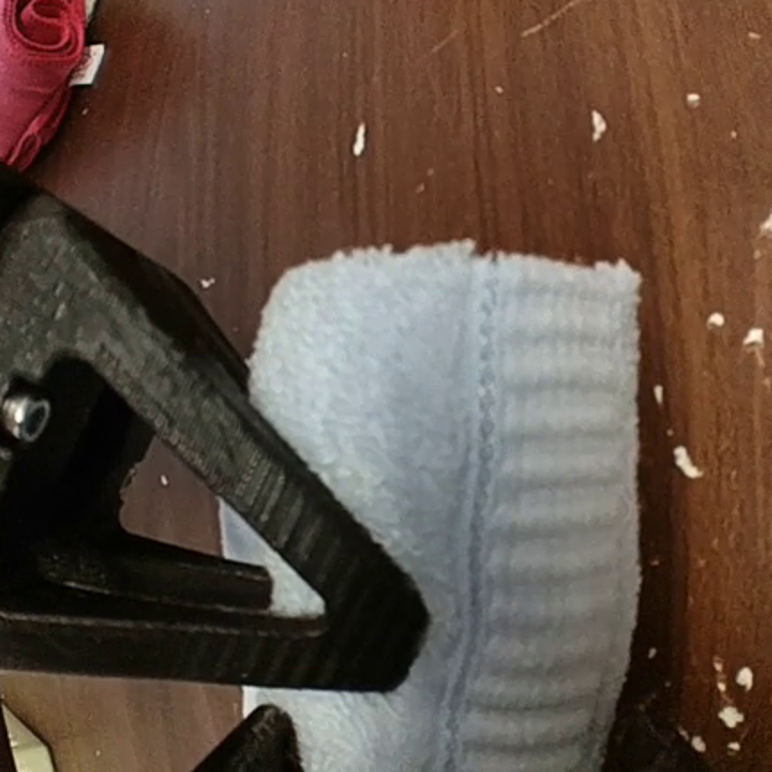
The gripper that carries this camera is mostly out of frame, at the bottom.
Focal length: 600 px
Question: Can you tell me the distance from the gripper's fingers to the cloth seen at (452,384), in m? Roughly is fine. Answer in JSON.
Answer: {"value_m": 0.06}

